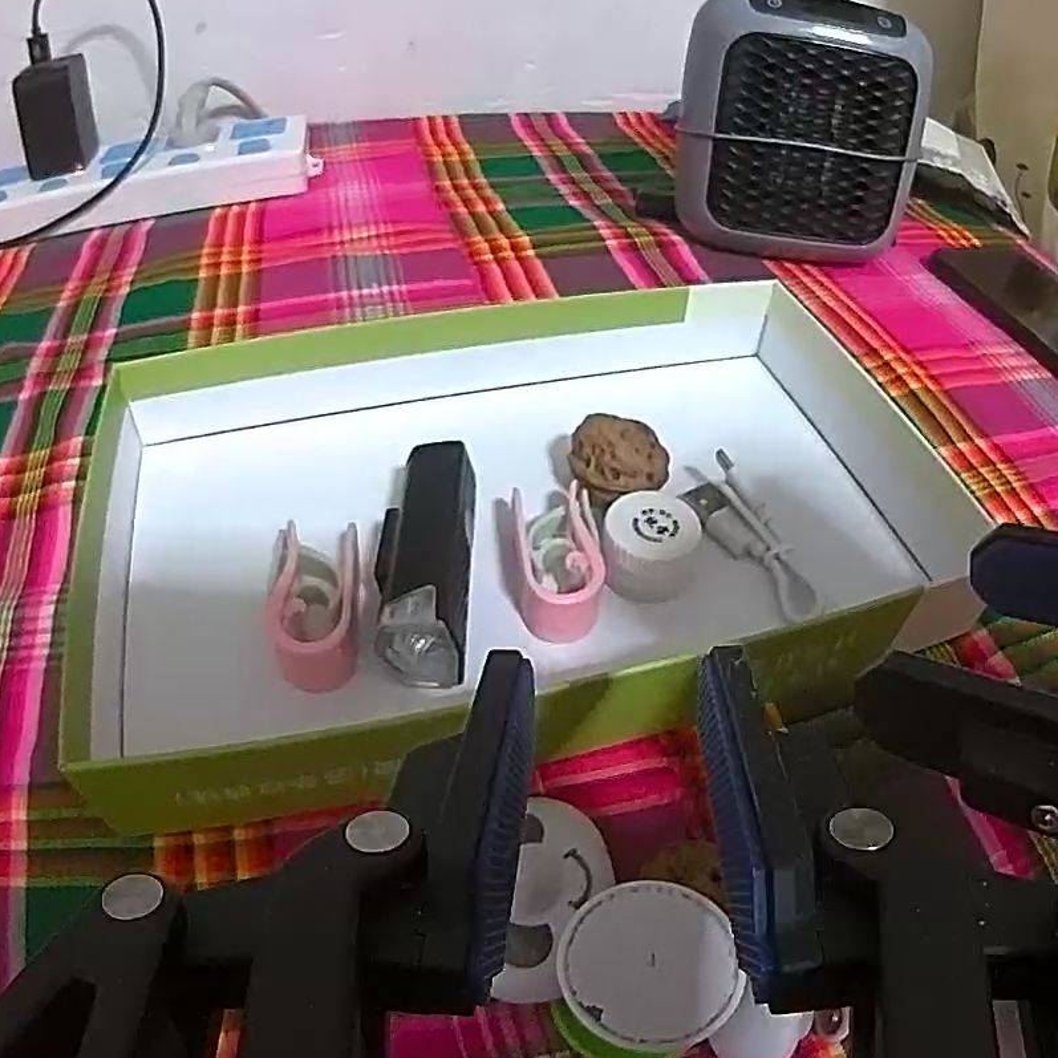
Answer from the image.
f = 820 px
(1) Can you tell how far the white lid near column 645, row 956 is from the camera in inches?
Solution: 5 inches.
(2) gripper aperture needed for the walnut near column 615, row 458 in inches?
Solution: 1 inch.
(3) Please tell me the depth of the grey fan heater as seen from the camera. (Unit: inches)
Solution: 13 inches.
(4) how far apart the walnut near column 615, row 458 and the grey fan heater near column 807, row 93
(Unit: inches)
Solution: 9 inches.
